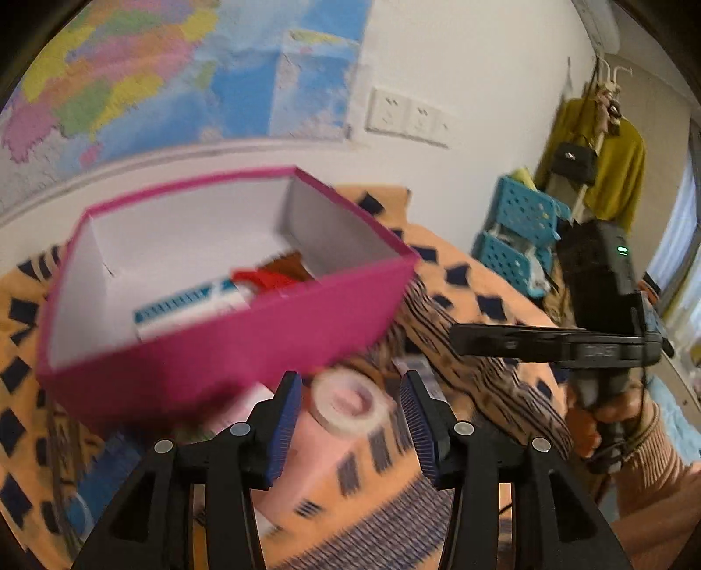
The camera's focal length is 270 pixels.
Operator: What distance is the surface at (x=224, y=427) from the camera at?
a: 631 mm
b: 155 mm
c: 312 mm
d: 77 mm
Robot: b
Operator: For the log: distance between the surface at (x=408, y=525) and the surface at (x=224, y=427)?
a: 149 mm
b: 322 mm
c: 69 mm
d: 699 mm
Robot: a
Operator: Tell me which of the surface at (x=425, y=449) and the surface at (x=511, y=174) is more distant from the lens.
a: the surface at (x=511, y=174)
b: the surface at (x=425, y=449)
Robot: a
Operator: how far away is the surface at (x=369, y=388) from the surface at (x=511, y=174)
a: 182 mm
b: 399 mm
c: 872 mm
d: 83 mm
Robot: c
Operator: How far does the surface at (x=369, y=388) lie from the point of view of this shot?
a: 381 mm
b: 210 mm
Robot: b
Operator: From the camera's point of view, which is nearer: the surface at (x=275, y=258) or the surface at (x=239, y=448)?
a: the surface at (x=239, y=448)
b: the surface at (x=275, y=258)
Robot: a
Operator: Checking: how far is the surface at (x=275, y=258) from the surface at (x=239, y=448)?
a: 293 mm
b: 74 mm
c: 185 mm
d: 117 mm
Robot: a
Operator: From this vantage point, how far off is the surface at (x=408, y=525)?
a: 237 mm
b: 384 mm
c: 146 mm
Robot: c
